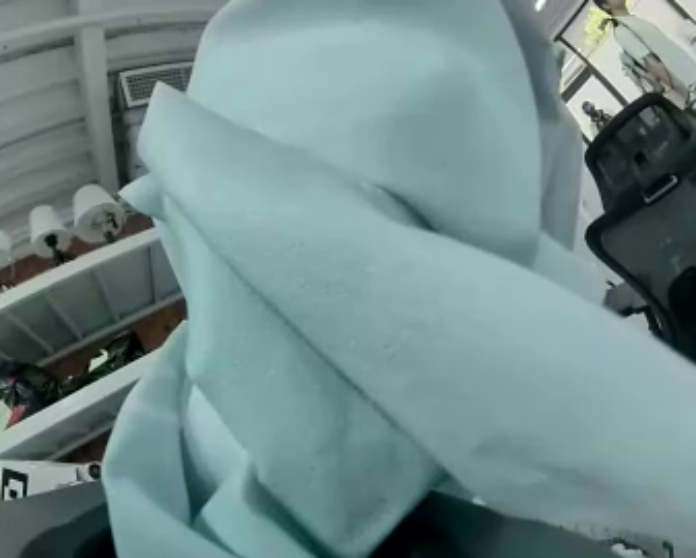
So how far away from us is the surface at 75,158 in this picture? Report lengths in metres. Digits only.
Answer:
1.226
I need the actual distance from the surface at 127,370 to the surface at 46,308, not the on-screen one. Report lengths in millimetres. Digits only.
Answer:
469
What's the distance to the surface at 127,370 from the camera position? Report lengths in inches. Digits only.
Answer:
26.3
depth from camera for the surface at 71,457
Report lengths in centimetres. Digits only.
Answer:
80.4
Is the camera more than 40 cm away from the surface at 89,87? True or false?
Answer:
true
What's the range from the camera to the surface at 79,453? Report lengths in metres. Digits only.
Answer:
0.835
